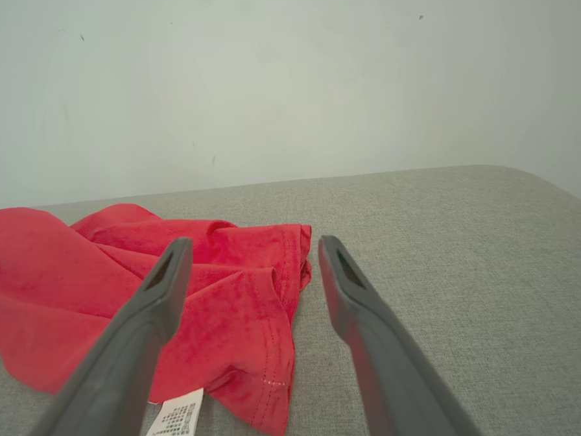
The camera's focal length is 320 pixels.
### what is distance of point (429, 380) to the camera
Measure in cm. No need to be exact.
6 cm

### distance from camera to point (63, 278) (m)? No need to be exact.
0.25 m

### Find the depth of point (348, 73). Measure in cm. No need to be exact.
57 cm

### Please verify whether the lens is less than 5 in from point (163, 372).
no

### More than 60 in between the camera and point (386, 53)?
no

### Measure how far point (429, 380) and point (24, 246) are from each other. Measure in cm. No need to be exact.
34 cm

